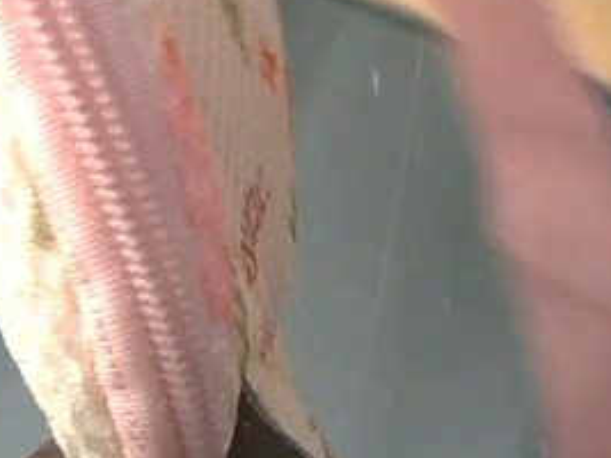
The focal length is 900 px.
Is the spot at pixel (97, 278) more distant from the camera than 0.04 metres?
Yep

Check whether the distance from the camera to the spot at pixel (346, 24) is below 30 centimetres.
Nope

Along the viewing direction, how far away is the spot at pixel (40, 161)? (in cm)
Approx. 7.1 centimetres

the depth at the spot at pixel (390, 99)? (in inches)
Approx. 18.4 inches

